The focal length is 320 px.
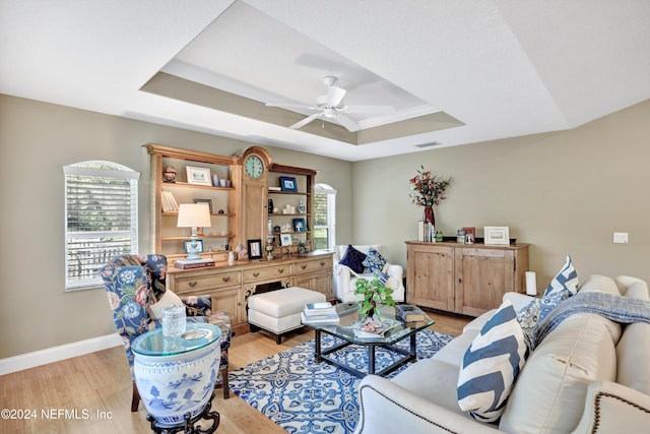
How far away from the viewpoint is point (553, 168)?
4105mm

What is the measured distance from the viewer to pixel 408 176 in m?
5.47

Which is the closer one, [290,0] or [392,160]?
[290,0]

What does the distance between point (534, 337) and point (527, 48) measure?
1817 mm

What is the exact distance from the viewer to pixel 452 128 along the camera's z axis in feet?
13.1

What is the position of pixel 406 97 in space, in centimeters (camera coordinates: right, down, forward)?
(95, -139, 370)

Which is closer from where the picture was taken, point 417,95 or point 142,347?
point 142,347

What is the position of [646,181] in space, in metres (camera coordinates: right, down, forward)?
(3.54, -0.39, 3.50)

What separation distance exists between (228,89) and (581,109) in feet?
12.3

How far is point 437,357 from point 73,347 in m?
3.44

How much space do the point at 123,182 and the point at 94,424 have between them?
237cm

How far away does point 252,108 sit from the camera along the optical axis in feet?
11.9

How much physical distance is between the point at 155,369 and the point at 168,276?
1.87 meters

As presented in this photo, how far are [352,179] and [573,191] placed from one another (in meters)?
3.49

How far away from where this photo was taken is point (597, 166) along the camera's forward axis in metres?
3.79

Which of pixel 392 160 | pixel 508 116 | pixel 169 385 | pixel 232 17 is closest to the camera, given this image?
pixel 169 385

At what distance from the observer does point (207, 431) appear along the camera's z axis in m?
1.77

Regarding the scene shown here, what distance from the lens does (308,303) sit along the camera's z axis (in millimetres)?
3652

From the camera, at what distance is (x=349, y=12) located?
1778mm

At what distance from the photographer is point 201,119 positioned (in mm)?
3598

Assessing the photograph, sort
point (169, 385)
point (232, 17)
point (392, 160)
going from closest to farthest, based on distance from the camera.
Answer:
1. point (169, 385)
2. point (232, 17)
3. point (392, 160)

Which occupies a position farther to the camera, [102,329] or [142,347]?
[102,329]

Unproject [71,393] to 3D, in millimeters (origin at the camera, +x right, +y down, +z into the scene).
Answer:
(-1991, 1388, 2502)
